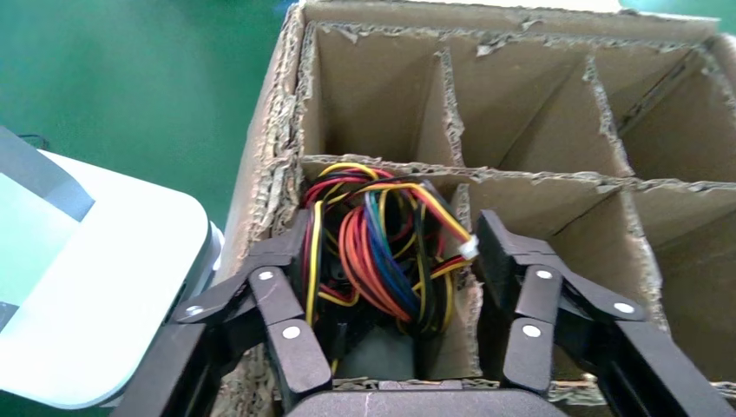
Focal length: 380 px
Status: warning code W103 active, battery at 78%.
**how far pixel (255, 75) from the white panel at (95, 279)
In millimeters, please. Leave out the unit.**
862

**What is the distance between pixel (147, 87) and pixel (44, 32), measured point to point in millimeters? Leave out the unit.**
466

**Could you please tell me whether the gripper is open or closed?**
It is open.

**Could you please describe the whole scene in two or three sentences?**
A dark two-fingered gripper is positioned over a cardboard box split into compartments by cardboard dividers. One compartment holds a bundle of colourful wires, including red, yellow, black and blue ones, while the other compartments in view look empty. A white object with rounded corners sits to the left, and a green surface is visible beyond the box.

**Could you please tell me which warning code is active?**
W103

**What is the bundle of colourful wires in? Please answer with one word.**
Box

